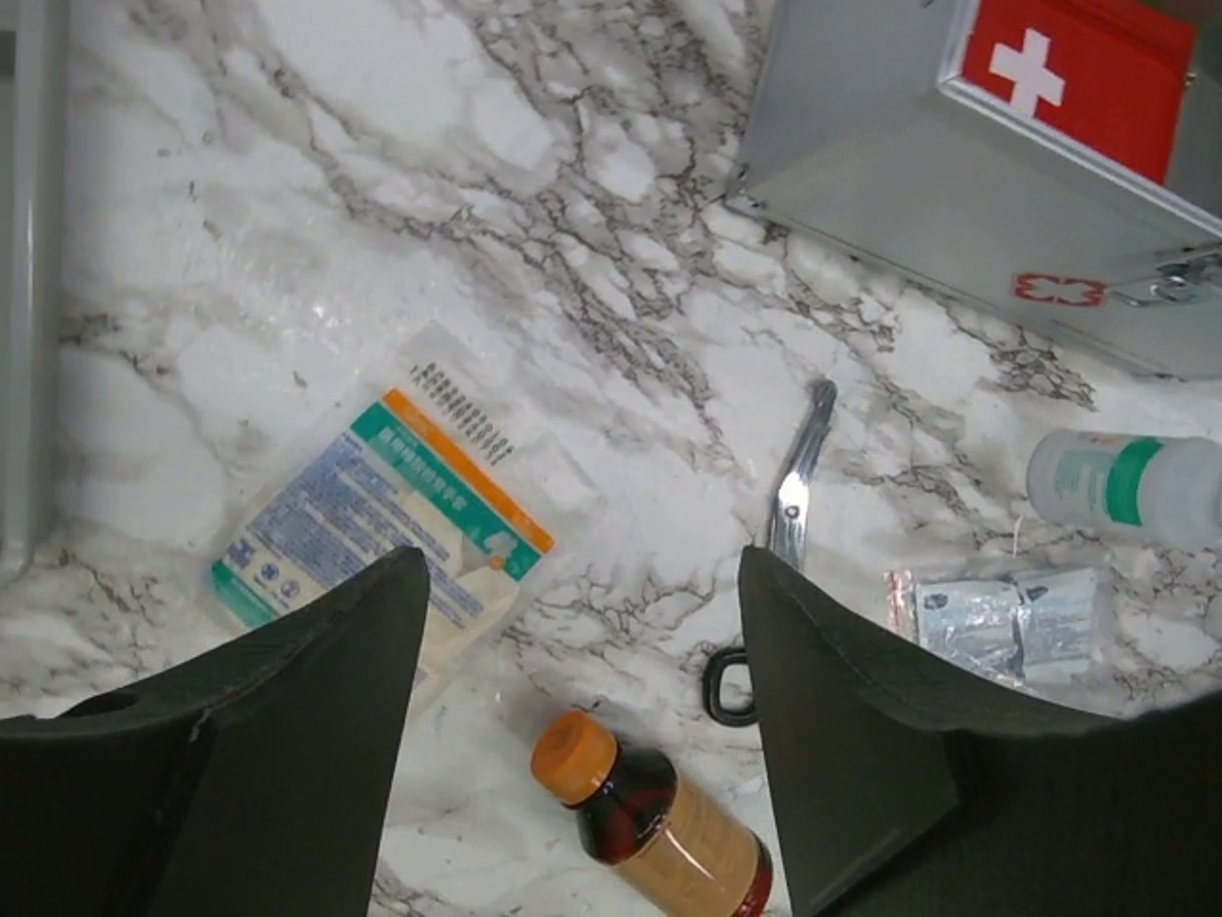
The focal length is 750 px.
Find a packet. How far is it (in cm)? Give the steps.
Pixel: (443, 467)
Endpoints: (313, 446), (505, 624)
Span in pixels = √((505 - 313)² + (624 - 446)²) = 262 px
True span ≈ 9.1 cm
Depth = focal length · true span / span in pixels = 750 · 9.1 / 262 = 26.0 cm
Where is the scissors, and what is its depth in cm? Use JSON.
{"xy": [791, 505], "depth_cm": 31.2}
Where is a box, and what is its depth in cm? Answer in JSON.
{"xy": [1016, 153], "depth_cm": 19.9}
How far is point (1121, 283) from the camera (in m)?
0.263
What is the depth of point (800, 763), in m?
0.100
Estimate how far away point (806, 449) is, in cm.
31.2
